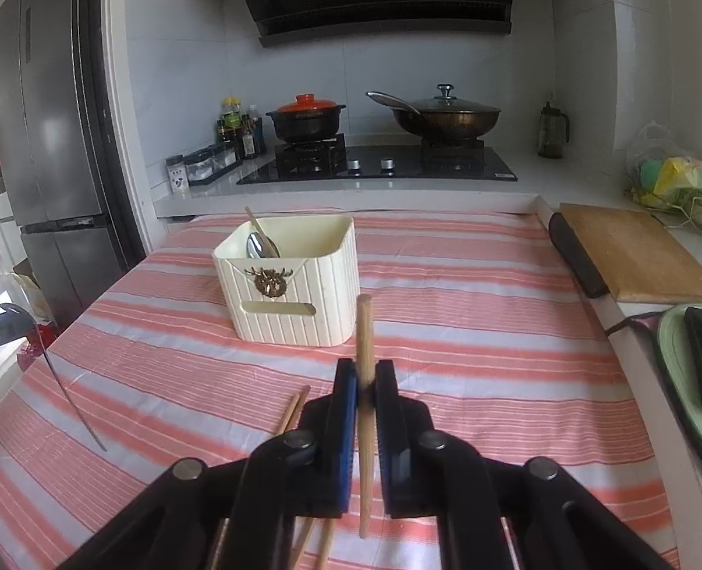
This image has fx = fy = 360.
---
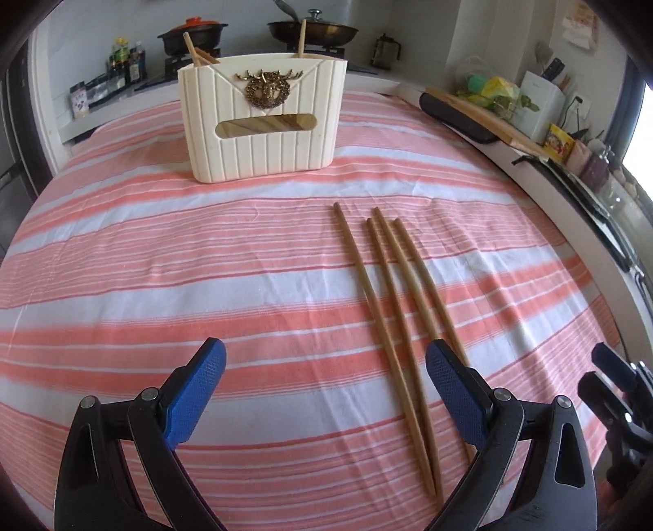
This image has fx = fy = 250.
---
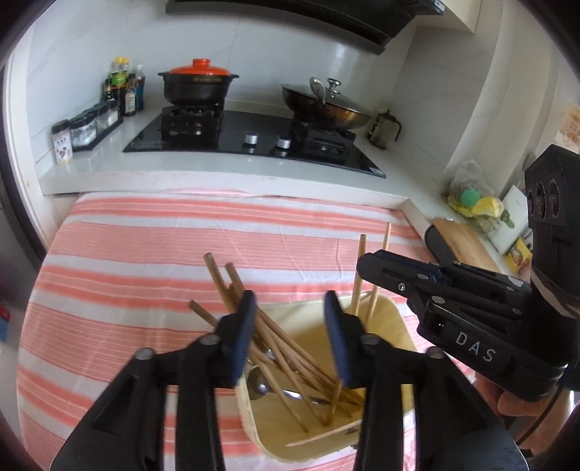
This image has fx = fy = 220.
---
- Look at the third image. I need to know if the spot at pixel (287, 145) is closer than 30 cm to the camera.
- no
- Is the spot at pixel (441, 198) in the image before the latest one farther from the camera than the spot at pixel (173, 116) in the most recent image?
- no
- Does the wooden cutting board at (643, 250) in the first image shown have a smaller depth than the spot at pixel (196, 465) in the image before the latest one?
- no
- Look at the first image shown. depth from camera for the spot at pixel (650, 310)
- 31.8 cm
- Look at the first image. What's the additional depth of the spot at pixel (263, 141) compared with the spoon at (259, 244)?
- 82.6 cm
